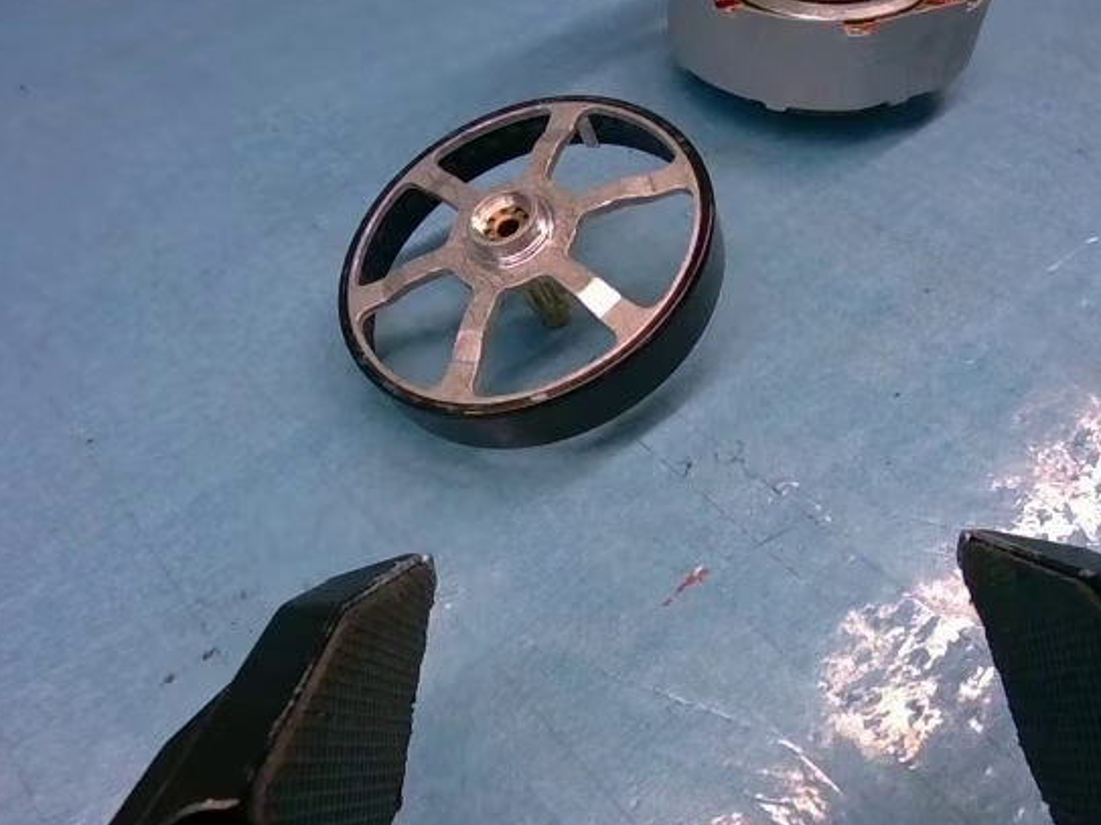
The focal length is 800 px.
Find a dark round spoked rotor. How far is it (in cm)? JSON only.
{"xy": [514, 232], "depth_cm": 15.8}
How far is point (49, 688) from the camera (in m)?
0.130
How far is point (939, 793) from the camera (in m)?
0.118
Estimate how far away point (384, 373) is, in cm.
14.9
